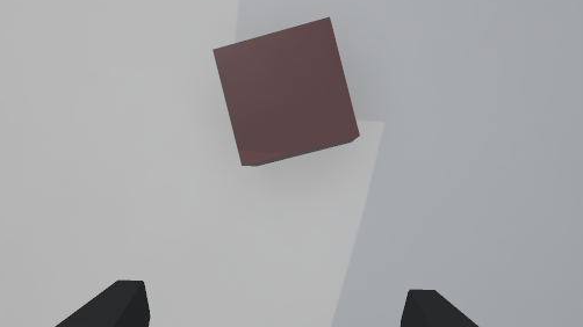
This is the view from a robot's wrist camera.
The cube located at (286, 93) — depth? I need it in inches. Around 9.0in.
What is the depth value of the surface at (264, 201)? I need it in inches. It's 11.3in away.
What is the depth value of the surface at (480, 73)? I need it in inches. Somewhere near 11.1in.
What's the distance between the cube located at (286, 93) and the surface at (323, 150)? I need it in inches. They're about 2.6in apart.
